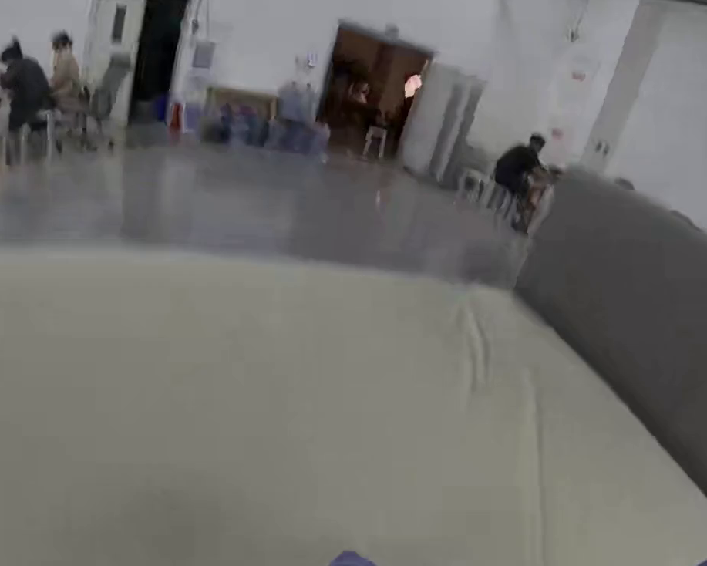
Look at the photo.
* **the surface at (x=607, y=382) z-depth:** 43.1 in
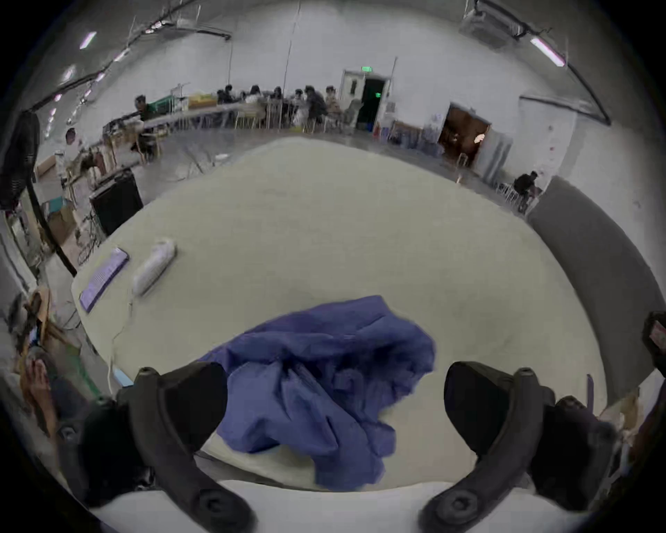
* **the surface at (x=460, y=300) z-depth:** 13.7 in
